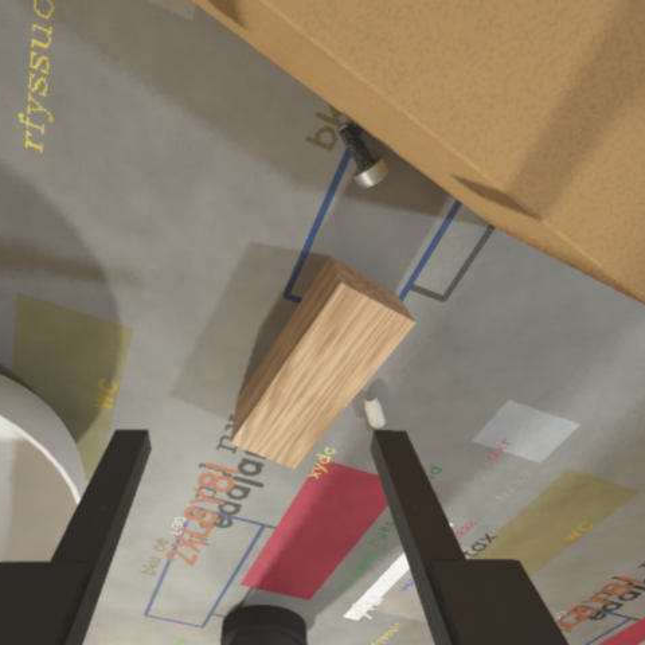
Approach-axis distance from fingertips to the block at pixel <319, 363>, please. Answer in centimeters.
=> ~6 cm
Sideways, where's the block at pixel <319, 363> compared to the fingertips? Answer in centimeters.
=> right by 3 cm
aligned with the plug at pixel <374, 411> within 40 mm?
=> no
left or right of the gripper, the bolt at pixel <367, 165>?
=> right
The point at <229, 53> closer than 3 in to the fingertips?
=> no
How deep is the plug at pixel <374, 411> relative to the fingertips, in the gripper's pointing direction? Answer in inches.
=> ~4 in
